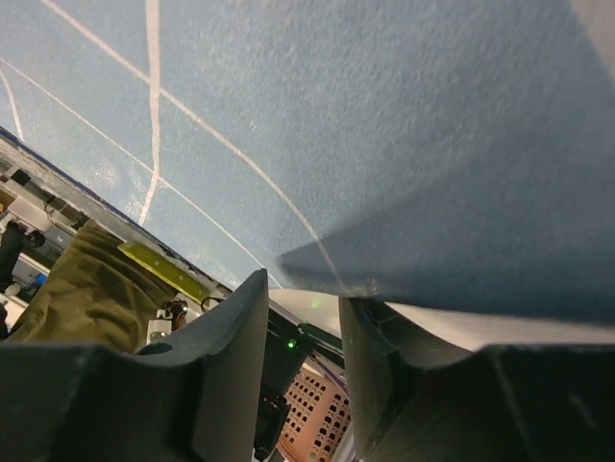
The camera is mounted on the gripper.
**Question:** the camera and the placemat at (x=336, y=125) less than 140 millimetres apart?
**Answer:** Yes

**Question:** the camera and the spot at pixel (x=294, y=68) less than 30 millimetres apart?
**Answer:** No

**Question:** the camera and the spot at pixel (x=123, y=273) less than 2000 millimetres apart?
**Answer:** Yes

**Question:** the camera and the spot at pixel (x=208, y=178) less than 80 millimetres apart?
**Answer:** No

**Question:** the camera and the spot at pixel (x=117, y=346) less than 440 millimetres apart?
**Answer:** No

